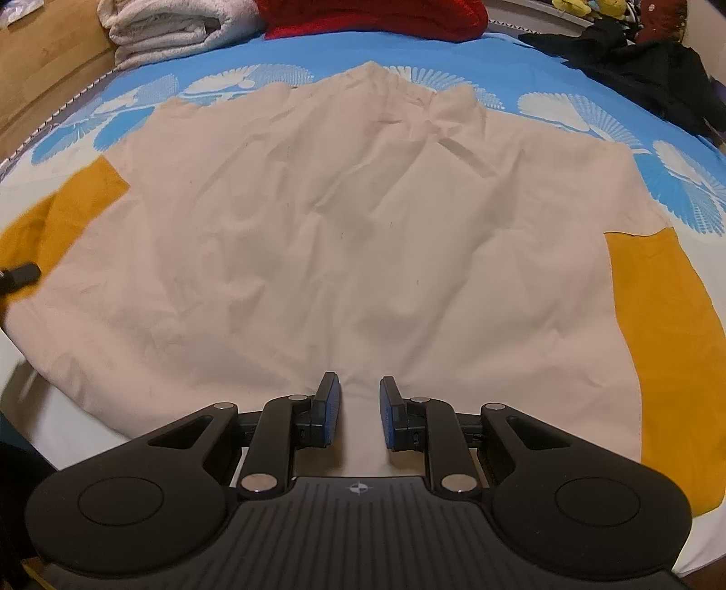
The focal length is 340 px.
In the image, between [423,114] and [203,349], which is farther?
[423,114]

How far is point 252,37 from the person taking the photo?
70.8 centimetres

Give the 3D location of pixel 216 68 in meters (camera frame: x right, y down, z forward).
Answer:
(-0.313, -0.514, 0.560)

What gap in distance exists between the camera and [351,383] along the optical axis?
0.484 ft

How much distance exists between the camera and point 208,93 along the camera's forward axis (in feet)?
1.539

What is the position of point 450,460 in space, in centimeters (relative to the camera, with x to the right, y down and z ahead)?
(1.9, 3.3, 6.5)

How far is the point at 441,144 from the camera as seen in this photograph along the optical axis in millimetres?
207

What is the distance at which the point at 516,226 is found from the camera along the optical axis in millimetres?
192

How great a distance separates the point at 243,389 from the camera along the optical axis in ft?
0.491

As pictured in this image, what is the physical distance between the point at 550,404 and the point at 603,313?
7.2cm

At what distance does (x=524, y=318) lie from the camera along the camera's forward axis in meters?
0.170

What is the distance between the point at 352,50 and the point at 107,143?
0.510m

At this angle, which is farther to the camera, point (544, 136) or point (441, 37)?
point (441, 37)

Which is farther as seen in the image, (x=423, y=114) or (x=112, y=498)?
(x=423, y=114)

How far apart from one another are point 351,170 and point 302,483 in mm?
172

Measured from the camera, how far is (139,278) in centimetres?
17.8

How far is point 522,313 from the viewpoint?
171 mm

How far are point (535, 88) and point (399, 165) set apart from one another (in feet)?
1.699

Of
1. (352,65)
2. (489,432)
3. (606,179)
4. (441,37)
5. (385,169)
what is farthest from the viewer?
(441,37)

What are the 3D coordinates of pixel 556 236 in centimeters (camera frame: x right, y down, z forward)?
(12.7, -4.4, 19.1)

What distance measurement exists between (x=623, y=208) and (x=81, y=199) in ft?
1.606

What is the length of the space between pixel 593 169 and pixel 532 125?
0.068 m

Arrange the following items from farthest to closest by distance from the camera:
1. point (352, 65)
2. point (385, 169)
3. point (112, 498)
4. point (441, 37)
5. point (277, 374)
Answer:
point (441, 37) → point (352, 65) → point (385, 169) → point (277, 374) → point (112, 498)
